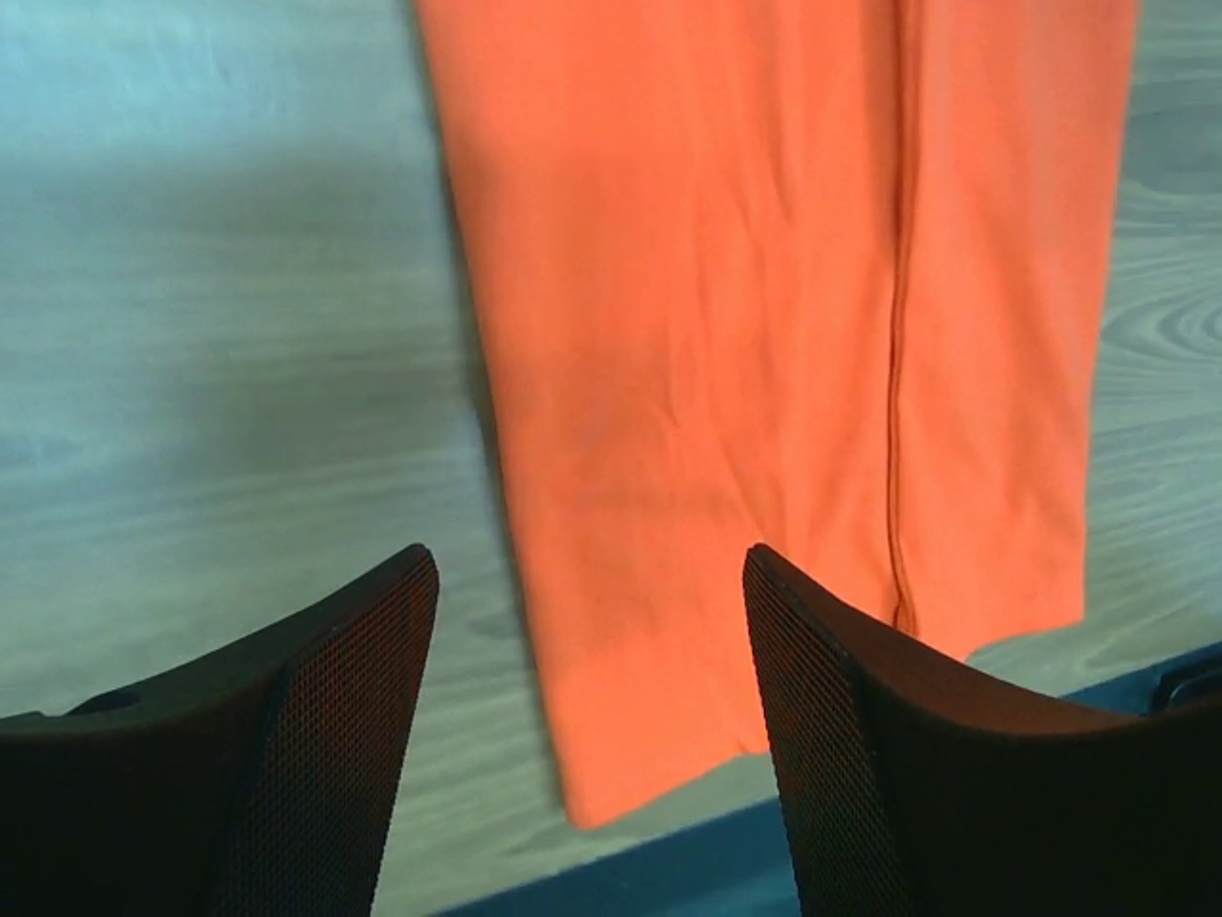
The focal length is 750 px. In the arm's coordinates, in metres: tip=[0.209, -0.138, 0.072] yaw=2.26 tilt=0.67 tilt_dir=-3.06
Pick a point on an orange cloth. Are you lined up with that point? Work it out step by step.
Orange cloth: pixel (787, 239)
Where the gripper would land if it went straight down: (499, 454)
Offset right in the picture ~ 0.089 m
Offset up in the picture ~ 0.054 m
Picture right, in the arm's axes = (cos(yaw), sin(yaw)) = (cos(2.26), sin(2.26)) = (-0.636, 0.772)
Picture up, in the arm's axes = (-sin(yaw), cos(yaw)) = (-0.772, -0.636)
Move = offset right * picture right + offset up * picture up = 0.089 * (-0.636, 0.772) + 0.054 * (-0.772, -0.636) = (-0.098, 0.034) m
Goal = tip + move = (0.209, -0.138) + (-0.098, 0.034) = (0.111, -0.104) m
Distance to move = sqrt((-0.098)**2 + 0.034**2) = 0.104 m
Lined up (within 0.02 m)? 0.104 >= 0.02, so no
